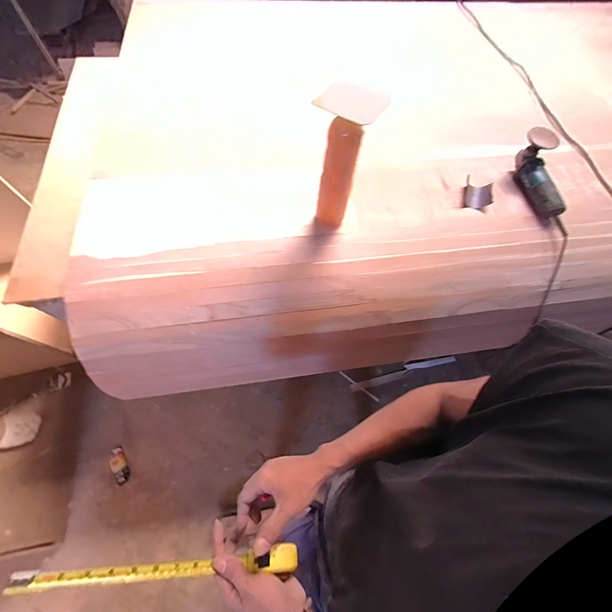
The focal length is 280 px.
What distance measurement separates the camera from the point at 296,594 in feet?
1.256

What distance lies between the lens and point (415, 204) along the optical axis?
84.5 centimetres

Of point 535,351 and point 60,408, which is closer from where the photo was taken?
point 535,351

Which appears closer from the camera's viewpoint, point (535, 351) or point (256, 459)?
point (535, 351)

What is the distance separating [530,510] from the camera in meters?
0.198

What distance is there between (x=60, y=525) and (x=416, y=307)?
1.736 meters

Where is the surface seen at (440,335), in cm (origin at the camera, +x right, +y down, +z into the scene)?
(42.3, 9.4, 86.9)

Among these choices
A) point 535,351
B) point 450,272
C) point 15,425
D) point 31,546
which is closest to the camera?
point 535,351

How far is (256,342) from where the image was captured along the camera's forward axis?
78.4 cm

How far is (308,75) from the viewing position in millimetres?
1300

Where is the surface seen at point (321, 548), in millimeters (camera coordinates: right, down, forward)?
(28, 453, 513)

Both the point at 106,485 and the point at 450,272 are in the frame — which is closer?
the point at 450,272

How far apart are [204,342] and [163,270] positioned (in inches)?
8.56

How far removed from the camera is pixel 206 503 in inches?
50.21

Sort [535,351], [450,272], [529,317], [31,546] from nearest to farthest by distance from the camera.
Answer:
[535,351], [450,272], [529,317], [31,546]

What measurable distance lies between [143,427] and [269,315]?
3.633 ft

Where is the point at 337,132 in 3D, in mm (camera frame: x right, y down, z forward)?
(63, -351, 558)

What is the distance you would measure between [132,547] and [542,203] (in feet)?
6.433

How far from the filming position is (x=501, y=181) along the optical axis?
2.802 feet

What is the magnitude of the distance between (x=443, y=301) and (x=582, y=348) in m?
0.598

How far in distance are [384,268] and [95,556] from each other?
5.301 feet

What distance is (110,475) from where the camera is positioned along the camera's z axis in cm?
128.3

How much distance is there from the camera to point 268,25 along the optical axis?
124.2cm
